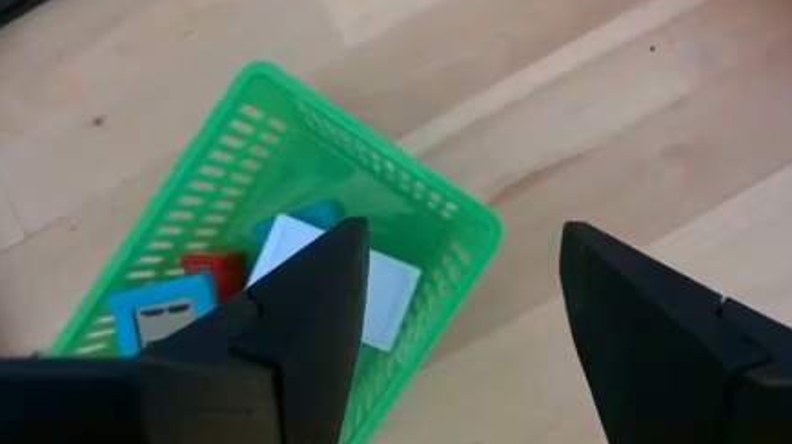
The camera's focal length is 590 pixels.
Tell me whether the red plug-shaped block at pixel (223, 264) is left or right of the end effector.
Easy: left.

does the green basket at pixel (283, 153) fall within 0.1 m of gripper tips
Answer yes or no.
No.

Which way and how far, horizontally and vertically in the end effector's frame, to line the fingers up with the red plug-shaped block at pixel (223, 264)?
Move the gripper 0.085 m to the left and 0.073 m down.

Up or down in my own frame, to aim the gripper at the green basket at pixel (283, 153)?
In gripper coordinates, the vertical direction toward the green basket at pixel (283, 153) is down.

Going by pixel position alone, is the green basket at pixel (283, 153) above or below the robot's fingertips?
In the image, the green basket at pixel (283, 153) is above the robot's fingertips.

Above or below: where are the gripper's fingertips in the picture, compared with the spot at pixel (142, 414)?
In the picture, the gripper's fingertips are above the spot at pixel (142, 414).

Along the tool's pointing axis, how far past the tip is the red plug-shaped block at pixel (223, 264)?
0.110 m from the fingertips.

